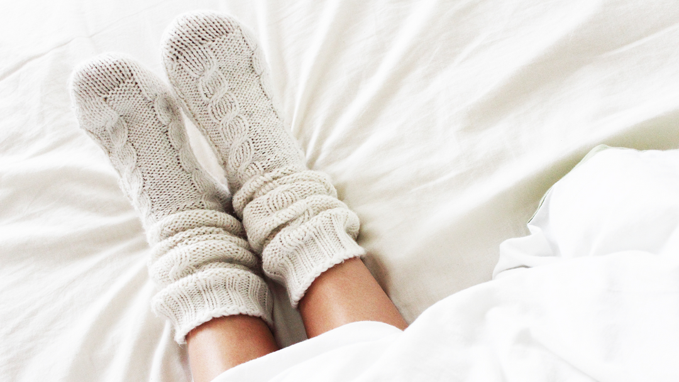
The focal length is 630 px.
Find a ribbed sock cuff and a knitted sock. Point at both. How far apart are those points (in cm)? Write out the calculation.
Ribbed sock cuff: pixel (213, 299), depth ≈ 54.8 cm
Knitted sock: pixel (259, 151), depth ≈ 62.7 cm
Offset in the image plane ≈ 13.8 cm
Depth offset = 62.7 - 54.8 = 7.9 cm
Straight-line distance = √(offset in the image plane² + depth offset²) = √(13.8² + 7.9²) = 15.9 cm
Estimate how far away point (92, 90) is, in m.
0.606
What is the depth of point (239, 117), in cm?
64.4
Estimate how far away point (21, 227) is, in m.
0.617
